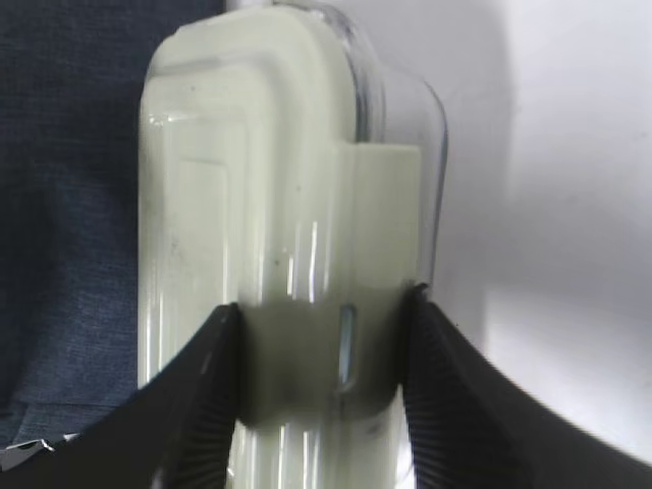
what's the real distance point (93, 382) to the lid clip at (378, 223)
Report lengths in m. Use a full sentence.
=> The lid clip at (378, 223) lies at a distance from point (93, 382) of about 0.17 m.
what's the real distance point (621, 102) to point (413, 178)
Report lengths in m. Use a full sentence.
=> Point (413, 178) lies at a distance from point (621, 102) of about 0.05 m.
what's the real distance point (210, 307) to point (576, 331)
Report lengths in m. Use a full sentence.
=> Point (576, 331) lies at a distance from point (210, 307) of about 0.09 m.
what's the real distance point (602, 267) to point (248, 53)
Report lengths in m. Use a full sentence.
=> Point (248, 53) lies at a distance from point (602, 267) of about 0.09 m.
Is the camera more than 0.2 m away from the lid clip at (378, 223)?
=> no
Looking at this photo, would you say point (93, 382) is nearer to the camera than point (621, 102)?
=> no
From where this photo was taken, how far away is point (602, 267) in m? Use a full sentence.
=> The estimated depth of point (602, 267) from the camera is 0.11 m.
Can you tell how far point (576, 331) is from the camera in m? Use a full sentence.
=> Relative to the camera, point (576, 331) sits at a depth of 0.11 m.
